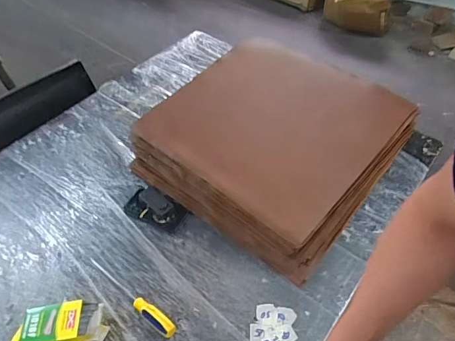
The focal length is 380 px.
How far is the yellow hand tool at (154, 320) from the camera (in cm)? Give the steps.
Opposite edges: (134, 298), (174, 334)
Physical span across the line of sight: about 11.4 cm
Span in the image = sqrt((174 - 134)^2 + (334 - 298)^2) = 54 px
Distance = focal length * physical span / span in the image = 380 * 11.4 / 54 = 80.2 cm
